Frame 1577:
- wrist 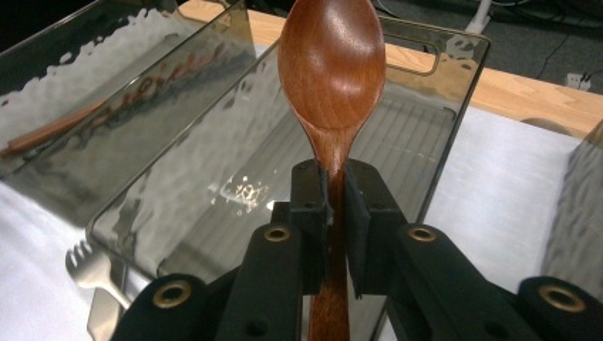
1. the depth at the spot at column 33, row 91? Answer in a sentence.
The depth is 31 cm.
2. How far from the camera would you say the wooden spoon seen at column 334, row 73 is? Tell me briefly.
Estimated at 10 cm.
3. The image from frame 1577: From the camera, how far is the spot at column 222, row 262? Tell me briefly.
Looks like 22 cm.
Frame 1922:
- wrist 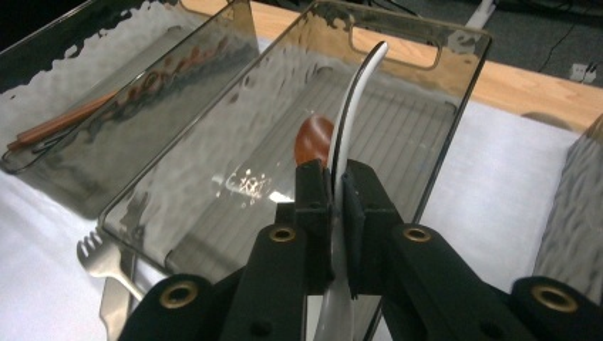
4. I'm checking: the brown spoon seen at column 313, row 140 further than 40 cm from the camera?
No.
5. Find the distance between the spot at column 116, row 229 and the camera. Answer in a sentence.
The depth is 18 cm.
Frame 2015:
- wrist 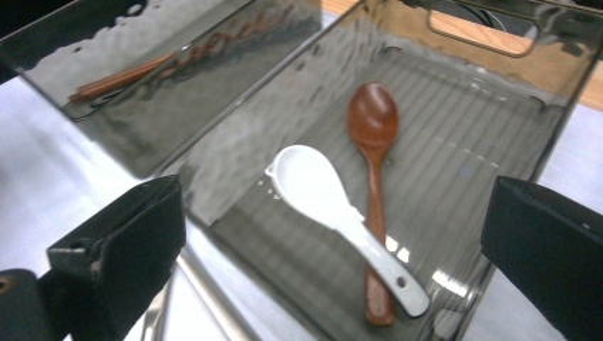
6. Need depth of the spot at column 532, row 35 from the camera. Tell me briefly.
23 cm.
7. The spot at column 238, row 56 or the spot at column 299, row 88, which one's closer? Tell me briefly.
The spot at column 299, row 88.
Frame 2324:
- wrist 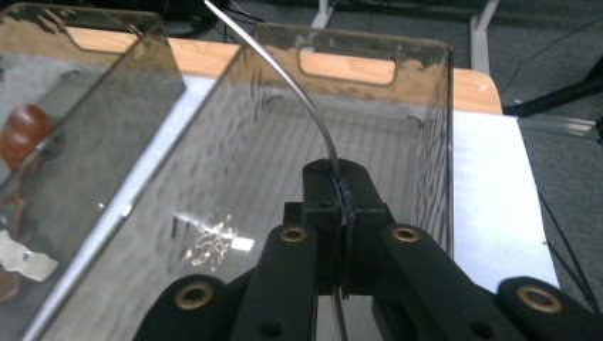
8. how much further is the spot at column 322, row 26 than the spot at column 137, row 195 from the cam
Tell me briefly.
135 cm.
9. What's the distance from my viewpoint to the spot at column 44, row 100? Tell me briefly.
32 cm from the camera.
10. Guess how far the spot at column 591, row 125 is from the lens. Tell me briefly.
Depth: 106 cm.
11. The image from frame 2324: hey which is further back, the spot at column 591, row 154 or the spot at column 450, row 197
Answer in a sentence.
I'd go with the spot at column 591, row 154.
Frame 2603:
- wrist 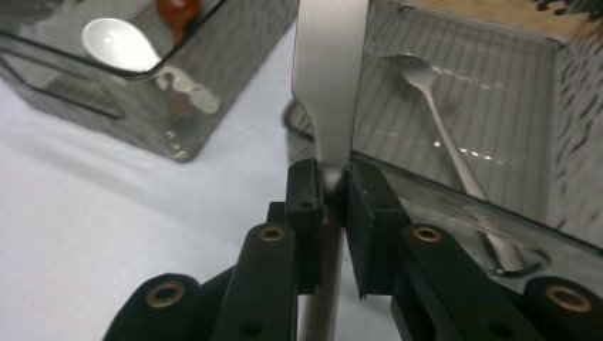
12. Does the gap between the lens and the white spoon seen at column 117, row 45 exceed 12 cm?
Yes.
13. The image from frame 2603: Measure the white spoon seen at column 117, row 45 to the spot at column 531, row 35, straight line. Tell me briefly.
About 36 cm.
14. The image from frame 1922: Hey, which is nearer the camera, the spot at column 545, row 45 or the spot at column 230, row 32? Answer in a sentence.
The spot at column 230, row 32 is nearer the lens.
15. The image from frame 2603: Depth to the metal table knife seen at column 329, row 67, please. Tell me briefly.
About 9 cm from the camera.
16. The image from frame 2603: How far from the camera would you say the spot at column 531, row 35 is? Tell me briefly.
Maybe 28 cm.
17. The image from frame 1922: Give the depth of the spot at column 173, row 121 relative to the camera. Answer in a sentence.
That's 29 cm.
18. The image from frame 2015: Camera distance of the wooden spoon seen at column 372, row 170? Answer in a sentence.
Its depth is about 22 cm.
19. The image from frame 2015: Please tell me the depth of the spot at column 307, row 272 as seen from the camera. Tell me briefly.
Close to 20 cm.
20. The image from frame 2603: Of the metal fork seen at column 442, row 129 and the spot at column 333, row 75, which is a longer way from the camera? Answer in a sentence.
That would be the metal fork seen at column 442, row 129.
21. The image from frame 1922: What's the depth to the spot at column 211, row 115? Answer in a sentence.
The spot at column 211, row 115 sits about 22 cm away.
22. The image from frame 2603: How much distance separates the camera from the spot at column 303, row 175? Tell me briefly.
Depth: 9 cm.
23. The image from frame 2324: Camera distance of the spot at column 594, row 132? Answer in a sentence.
It's 105 cm away.
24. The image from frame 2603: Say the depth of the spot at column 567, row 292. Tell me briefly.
Around 6 cm.
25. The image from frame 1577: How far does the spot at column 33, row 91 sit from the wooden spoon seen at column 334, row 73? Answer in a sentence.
The distance is about 35 cm.
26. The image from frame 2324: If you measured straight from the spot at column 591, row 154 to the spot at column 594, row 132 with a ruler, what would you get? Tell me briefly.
Around 10 cm, point to point.
